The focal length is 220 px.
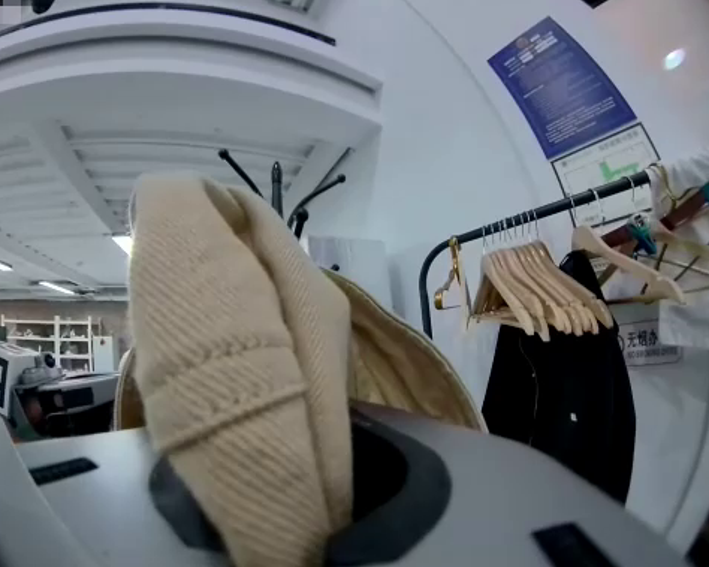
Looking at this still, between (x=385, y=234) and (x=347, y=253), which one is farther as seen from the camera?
(x=385, y=234)

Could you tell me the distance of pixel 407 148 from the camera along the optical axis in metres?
0.98

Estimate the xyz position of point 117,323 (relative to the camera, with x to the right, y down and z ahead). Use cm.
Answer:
(-508.9, 91.6, 324.2)

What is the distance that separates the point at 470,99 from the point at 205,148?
1.59 metres

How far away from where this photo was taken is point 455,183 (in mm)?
796

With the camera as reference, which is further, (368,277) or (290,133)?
(290,133)

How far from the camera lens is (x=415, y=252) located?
96.7 cm

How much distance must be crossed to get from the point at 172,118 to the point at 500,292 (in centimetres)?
178.1

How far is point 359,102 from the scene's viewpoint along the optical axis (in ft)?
3.48

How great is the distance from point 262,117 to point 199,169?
3.025ft

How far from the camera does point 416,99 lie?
0.90 m

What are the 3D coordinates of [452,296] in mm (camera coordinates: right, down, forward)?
(346, 47, 790)

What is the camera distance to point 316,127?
1.06m

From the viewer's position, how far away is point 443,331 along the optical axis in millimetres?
869

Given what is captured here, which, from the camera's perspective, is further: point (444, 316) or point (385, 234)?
point (385, 234)

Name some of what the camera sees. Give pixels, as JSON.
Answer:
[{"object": "beige garment", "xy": [241, 379]}]

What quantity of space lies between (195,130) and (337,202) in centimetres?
108.4

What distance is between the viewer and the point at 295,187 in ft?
6.16
